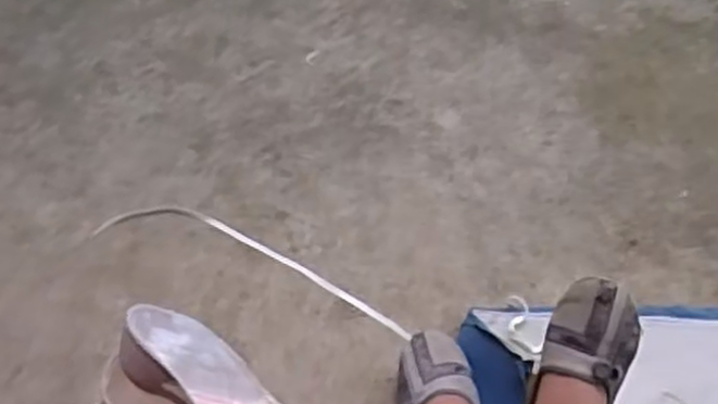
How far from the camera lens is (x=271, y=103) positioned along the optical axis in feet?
4.146

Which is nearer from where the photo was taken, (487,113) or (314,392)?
(314,392)

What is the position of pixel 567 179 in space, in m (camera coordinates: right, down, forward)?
(0.295, -0.031, 1.166)

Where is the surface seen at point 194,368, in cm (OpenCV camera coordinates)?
(-12.4, 12.6, 63.3)

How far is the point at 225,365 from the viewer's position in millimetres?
660

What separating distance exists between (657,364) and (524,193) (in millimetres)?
304

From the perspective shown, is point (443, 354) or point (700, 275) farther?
point (700, 275)

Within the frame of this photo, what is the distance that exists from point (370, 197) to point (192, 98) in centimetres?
32.8

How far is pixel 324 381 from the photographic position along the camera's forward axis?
0.925 m

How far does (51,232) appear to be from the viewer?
105.9 cm

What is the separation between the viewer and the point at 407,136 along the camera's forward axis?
121.7cm

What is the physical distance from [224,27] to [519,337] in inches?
29.47

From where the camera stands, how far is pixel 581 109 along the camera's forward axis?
4.218ft

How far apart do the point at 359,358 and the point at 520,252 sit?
262 mm

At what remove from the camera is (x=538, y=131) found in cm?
123.8

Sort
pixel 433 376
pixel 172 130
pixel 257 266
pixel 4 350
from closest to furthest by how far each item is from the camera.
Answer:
pixel 433 376 → pixel 4 350 → pixel 257 266 → pixel 172 130

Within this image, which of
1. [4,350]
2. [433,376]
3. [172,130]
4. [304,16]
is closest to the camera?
[433,376]

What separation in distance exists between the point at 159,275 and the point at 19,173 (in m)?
0.279

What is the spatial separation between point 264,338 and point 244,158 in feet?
1.005

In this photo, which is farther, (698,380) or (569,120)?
(569,120)

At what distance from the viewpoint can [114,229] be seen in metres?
1.071

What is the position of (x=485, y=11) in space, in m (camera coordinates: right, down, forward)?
(0.220, -0.332, 1.437)

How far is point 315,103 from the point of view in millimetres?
1270
